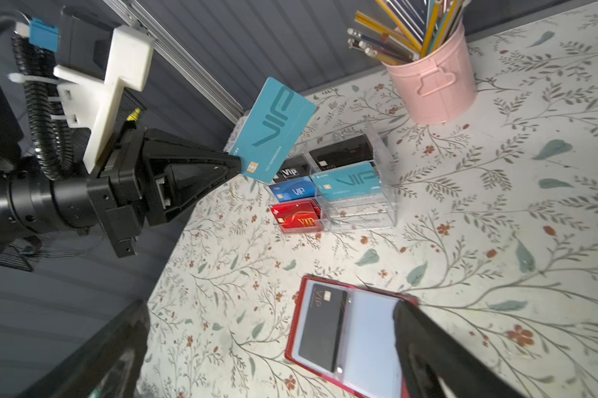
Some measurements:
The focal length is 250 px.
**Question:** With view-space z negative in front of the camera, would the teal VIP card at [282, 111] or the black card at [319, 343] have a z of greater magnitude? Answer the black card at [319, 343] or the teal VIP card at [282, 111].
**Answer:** the black card

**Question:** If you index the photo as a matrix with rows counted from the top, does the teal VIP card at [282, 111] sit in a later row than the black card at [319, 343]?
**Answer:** no

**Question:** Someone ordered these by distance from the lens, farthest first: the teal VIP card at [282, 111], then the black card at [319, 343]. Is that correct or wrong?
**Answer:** wrong

